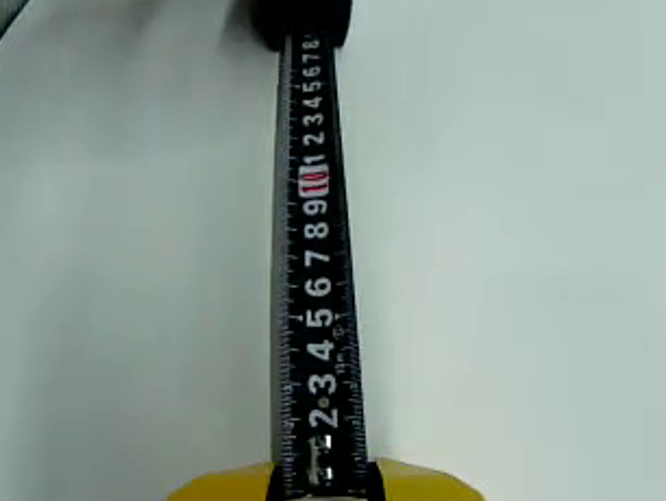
the tape measure width across:
22 mm
